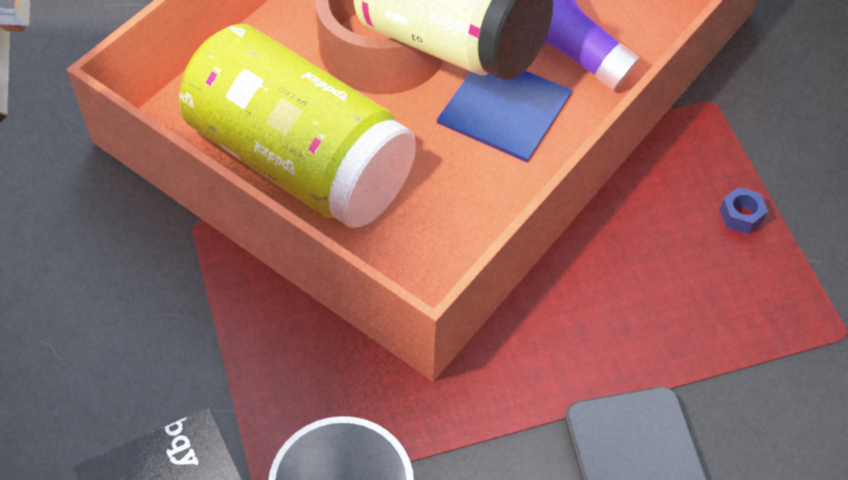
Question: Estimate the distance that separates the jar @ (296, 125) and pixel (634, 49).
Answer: 282 millimeters

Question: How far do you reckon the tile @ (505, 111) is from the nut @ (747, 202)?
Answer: 177 millimeters

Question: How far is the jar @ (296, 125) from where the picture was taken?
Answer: 729 millimeters

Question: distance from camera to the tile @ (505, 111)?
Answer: 827 millimeters

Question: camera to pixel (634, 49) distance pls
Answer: 868 millimeters

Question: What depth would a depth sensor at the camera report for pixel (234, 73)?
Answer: 748 millimeters

